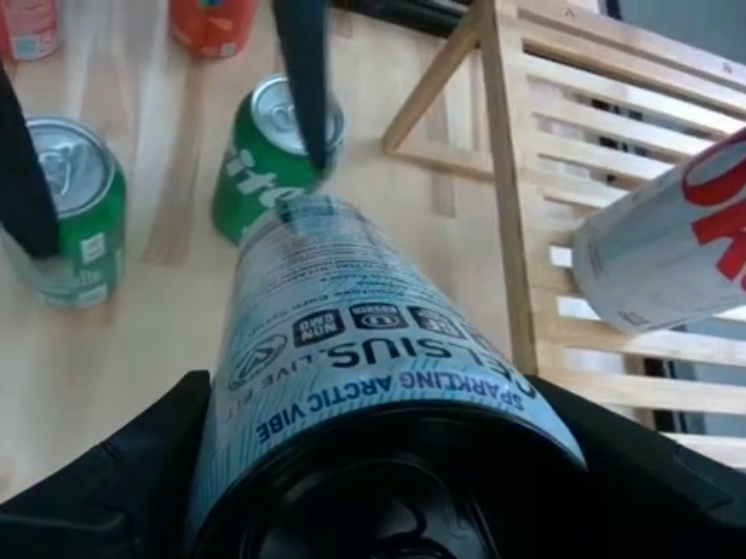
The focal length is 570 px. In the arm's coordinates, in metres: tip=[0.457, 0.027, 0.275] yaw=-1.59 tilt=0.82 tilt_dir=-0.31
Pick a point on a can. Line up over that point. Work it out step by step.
Can: at (363, 391)
Going straight down, the gripper lands at: (387, 403)
Error right in the image ~ -0.019 m
Error up in the image ~ -0.009 m (measured parallel to the ground, though from here the point appears above the landing spot)
Image right, in the arm's axes = (cos(yaw), sin(yaw)) = (cos(-1.59), sin(-1.59)) = (-0.019, -1.000)
Image up, in the arm's axes = (-sin(yaw), cos(yaw)) = (1.000, -0.019)
Move = error right * image right + error up * image up = -0.019 * (-0.019, -1.000) + (-0.009) * (1.000, -0.019) = (-0.009, 0.019) m
New position = tip + move = (0.457, 0.027) + (-0.009, 0.019) = (0.448, 0.046) m
Length of the move = sqrt((-0.009)**2 + 0.019**2) = 0.021 m
Lined up before the move (within 0.02 m)? 0.021 >= 0.02, so no
